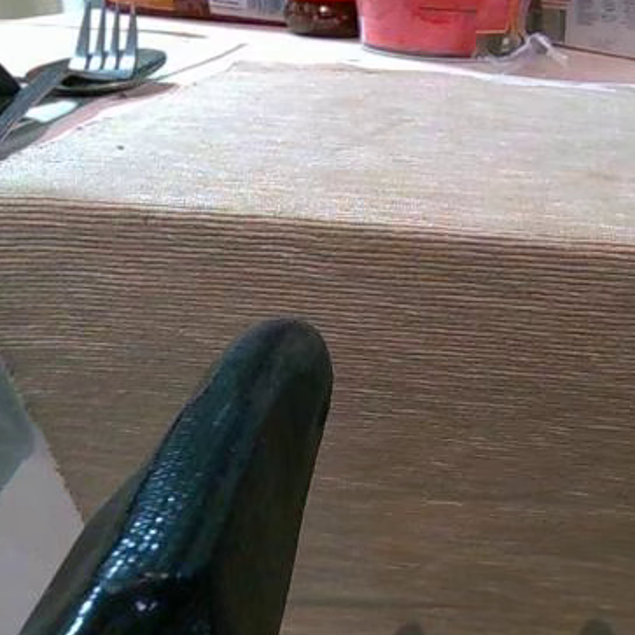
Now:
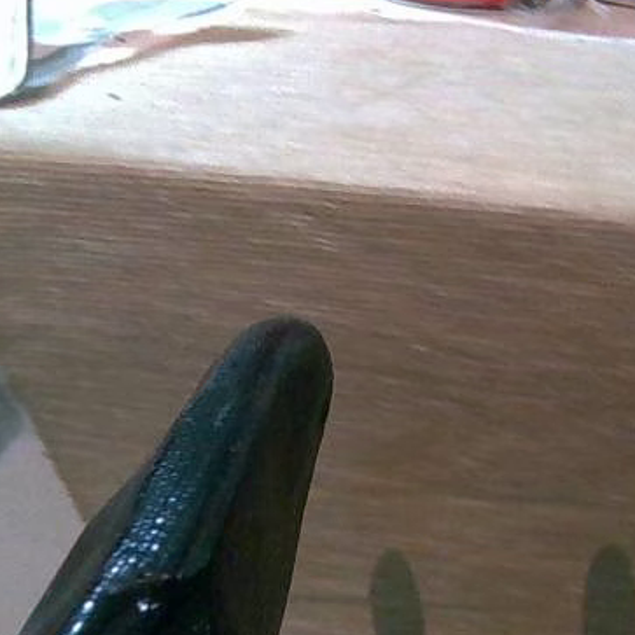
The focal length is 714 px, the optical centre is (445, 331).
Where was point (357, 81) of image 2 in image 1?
[337, 128]
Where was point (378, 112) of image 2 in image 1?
[355, 157]
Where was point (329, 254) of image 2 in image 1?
[314, 280]
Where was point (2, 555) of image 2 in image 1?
[11, 571]
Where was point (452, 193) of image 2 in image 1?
[418, 225]
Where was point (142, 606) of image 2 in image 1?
on the gripper
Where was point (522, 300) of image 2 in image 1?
[481, 316]
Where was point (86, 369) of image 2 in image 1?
[97, 390]
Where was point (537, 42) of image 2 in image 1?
[502, 89]
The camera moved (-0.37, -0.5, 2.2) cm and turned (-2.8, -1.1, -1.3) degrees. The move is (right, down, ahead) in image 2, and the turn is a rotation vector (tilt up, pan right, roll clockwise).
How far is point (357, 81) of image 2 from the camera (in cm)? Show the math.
In image 1: (337, 128)
Lens distortion: small
With the camera's turn undone = (337, 128) rotated by (2.8, 1.1, 1.3) degrees = (355, 88)
Disparity in y = 88 - 81 = 7 px, too small to triangulate
Depth by eye: about 21.7 cm
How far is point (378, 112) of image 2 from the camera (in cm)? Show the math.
In image 1: (355, 157)
Lens distortion: small
With the camera's turn undone = (355, 157) rotated by (2.8, 1.1, 1.3) degrees = (372, 118)
Disparity in x = 372 - 378 = -6 px, too small to triangulate
Depth by eye: about 18.7 cm
